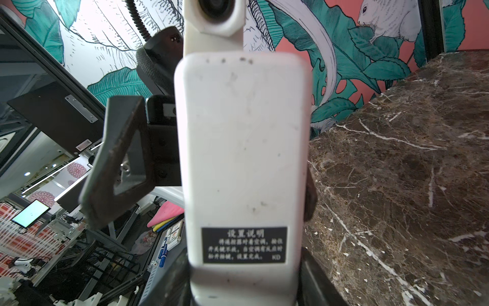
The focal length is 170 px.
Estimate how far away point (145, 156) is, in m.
0.122
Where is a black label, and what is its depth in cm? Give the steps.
Position in the image: (238, 244)
Opposite edges: (202, 245), (286, 245)
Apparent span = 286 - 202 = 84 px
True span: about 3.6 cm
Distance from the camera = focal length * true span / apparent span = 170 * 3.6 / 84 = 7.3 cm
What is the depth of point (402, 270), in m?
0.259
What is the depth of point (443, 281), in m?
0.229
